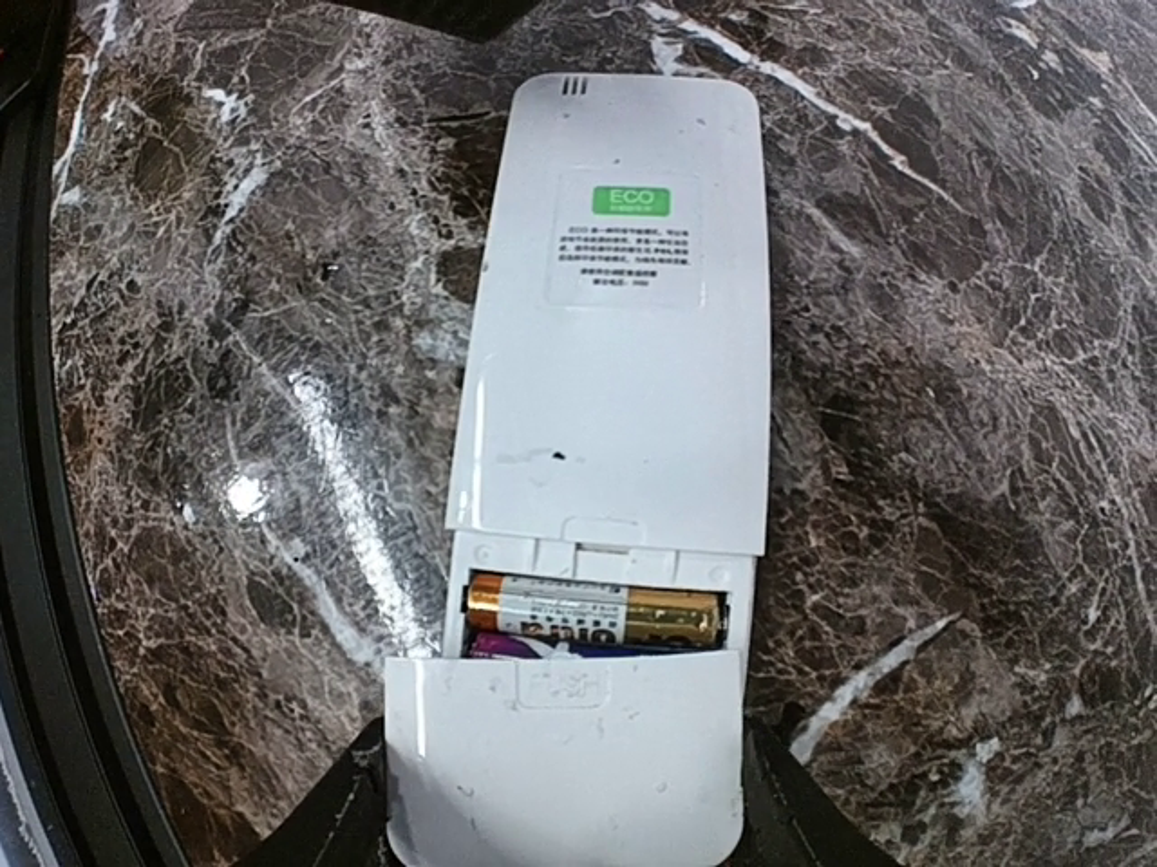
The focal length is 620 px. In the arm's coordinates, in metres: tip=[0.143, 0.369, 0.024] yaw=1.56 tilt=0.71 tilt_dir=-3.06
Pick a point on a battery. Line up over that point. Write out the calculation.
Battery: pixel (584, 613)
Spot straight below the gripper: (564, 748)
Error right in the picture ~ 0.004 m
Error up in the picture ~ 0.023 m
Picture right, in the arm's axes = (cos(yaw), sin(yaw)) = (cos(1.56), sin(1.56)) = (0.011, 1.000)
Picture up, in the arm's axes = (-sin(yaw), cos(yaw)) = (-1.000, 0.011)
Move = error right * picture right + error up * picture up = 0.004 * (0.011, 1.000) + 0.023 * (-1.000, 0.011) = (-0.023, 0.004) m
Target = tip + move = (0.143, 0.369) + (-0.023, 0.004) = (0.120, 0.373) m
Length of the move = sqrt((-0.023)**2 + 0.004**2) = 0.023 m
Lined up before moving (within 0.02 m)? 0.023 >= 0.02, so no
